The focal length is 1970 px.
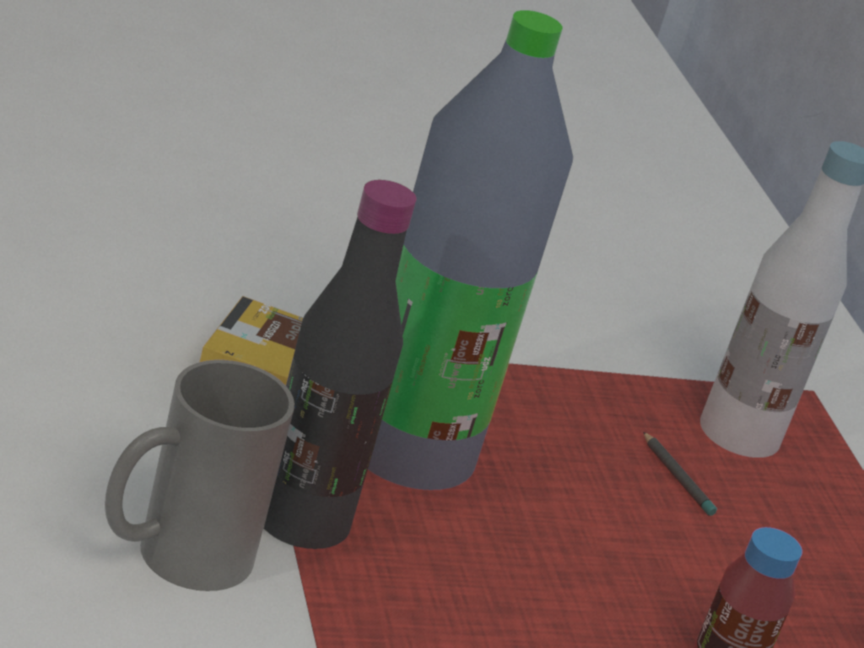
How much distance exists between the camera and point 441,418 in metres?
1.234

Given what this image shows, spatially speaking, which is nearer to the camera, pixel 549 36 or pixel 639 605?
pixel 549 36

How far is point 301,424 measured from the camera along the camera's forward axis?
3.749 ft

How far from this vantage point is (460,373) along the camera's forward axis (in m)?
1.217

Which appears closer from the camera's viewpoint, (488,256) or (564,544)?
(488,256)

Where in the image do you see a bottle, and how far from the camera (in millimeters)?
(786, 315), 1334 millimeters

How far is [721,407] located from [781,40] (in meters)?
1.002

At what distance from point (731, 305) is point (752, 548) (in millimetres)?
477

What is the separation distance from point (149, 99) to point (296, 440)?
0.571m

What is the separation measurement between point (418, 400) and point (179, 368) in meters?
0.182

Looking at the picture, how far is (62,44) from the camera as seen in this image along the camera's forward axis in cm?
168.2

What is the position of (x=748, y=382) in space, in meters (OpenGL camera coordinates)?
(0.220, -0.041, -1.366)

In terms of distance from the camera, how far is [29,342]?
4.252 feet

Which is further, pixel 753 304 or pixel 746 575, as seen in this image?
pixel 753 304

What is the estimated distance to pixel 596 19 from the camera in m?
2.036

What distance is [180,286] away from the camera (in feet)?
4.596

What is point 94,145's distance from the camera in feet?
5.068

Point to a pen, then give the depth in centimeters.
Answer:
[681,475], 133.9 centimeters

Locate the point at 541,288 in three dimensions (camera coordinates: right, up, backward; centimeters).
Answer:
(8.5, 2.8, -152.8)
